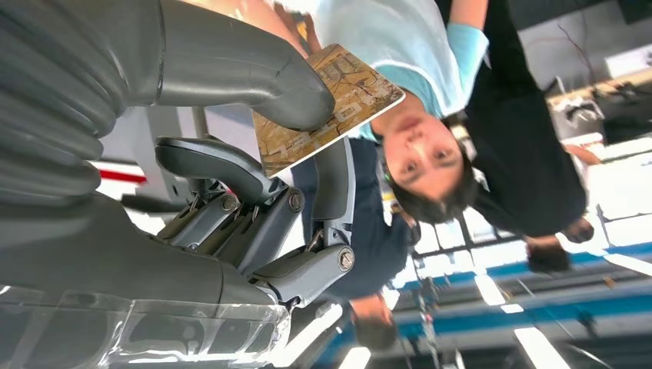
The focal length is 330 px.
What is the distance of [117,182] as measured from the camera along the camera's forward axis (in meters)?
1.296

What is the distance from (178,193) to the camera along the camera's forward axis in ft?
4.372
